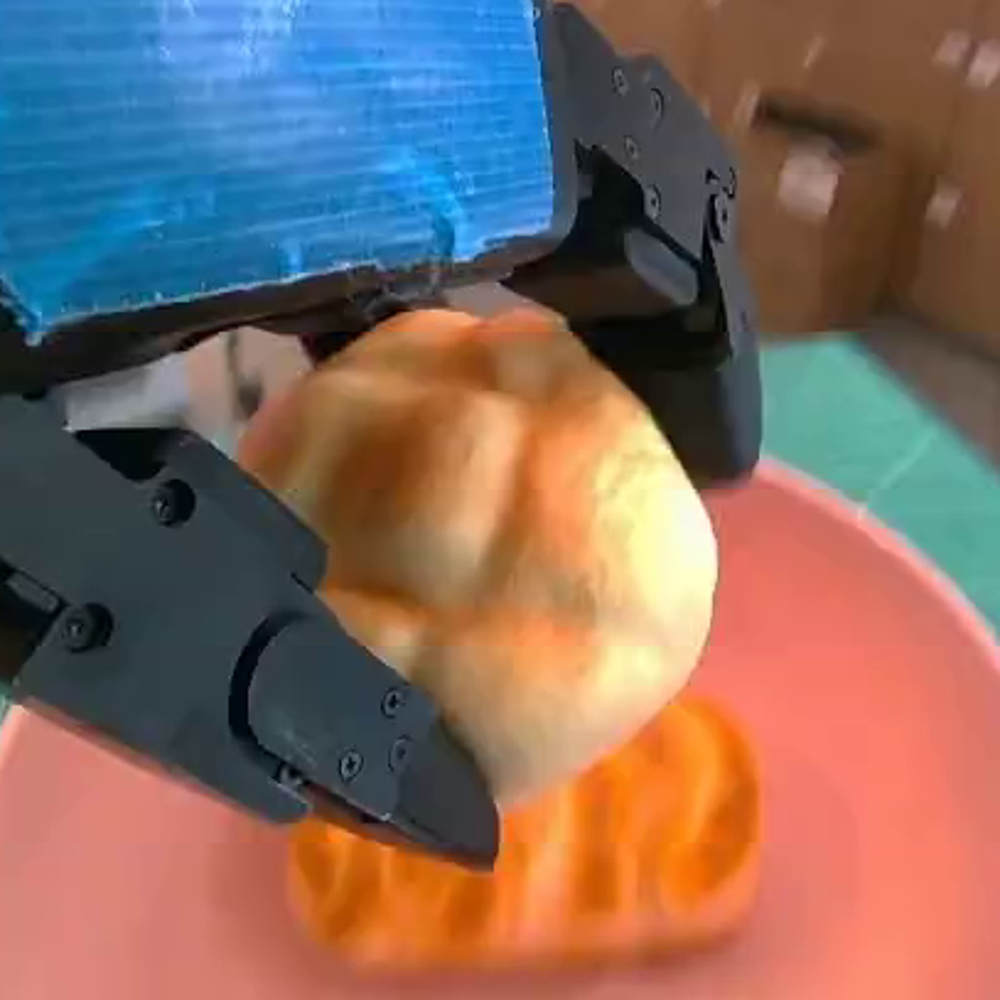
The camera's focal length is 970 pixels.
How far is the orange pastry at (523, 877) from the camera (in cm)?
20.3
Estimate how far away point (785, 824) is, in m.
0.226
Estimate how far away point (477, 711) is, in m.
0.108
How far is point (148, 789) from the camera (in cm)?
19.9
